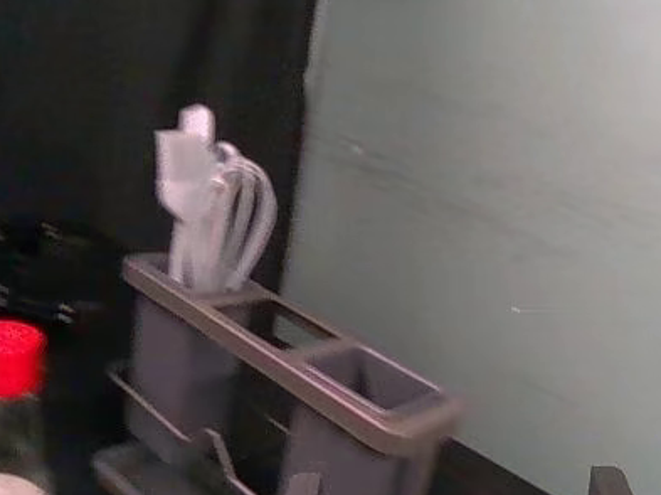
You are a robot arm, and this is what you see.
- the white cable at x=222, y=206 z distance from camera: 41.2 centimeters
